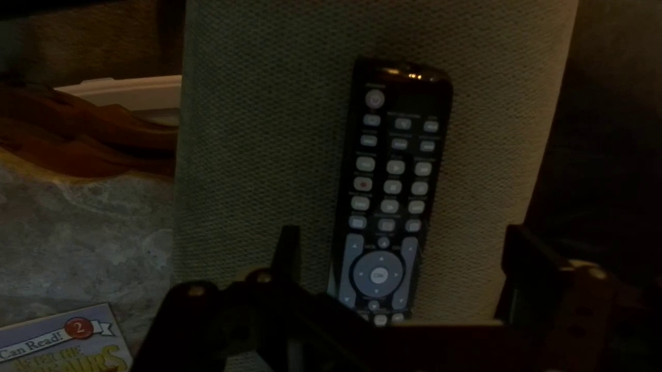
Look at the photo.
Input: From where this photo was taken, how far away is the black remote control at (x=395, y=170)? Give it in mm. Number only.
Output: 177
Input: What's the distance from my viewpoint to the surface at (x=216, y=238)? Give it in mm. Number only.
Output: 229
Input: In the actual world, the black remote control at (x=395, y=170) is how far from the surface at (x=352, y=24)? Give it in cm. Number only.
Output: 7.7
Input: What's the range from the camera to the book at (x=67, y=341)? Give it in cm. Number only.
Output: 37.9
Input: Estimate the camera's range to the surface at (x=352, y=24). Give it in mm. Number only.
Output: 188
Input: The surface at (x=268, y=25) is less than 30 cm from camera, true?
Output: yes
